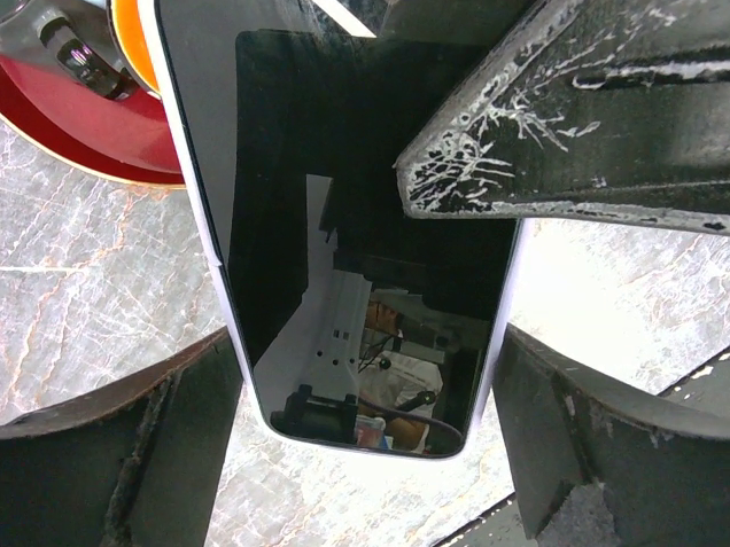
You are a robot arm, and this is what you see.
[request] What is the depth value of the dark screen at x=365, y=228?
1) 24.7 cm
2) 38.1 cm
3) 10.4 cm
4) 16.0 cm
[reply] 3
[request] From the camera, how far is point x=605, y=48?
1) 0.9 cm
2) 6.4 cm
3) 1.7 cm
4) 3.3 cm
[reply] 2
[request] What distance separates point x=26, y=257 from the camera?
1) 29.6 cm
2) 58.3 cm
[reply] 1
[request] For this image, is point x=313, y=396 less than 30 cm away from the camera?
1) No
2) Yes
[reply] 2
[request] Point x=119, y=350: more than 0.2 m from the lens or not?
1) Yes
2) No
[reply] 1
